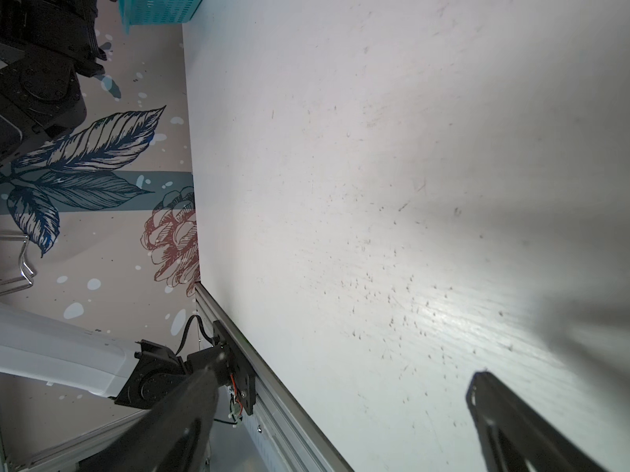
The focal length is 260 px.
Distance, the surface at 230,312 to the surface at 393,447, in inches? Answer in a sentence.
A string stretched from the surface at 230,312 to the surface at 393,447 would measure 14.1 inches.
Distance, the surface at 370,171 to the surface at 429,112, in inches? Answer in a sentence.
A string stretched from the surface at 370,171 to the surface at 429,112 would measure 1.9 inches.
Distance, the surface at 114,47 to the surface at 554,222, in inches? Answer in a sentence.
A string stretched from the surface at 114,47 to the surface at 554,222 would measure 30.6 inches.
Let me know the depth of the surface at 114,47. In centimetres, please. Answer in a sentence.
The depth of the surface at 114,47 is 57.5 centimetres.
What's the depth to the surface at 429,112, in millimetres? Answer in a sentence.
Seen from the camera, the surface at 429,112 lies at a depth of 132 millimetres.
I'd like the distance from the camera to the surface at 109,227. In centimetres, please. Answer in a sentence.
The surface at 109,227 appears at a camera distance of 62.8 centimetres.
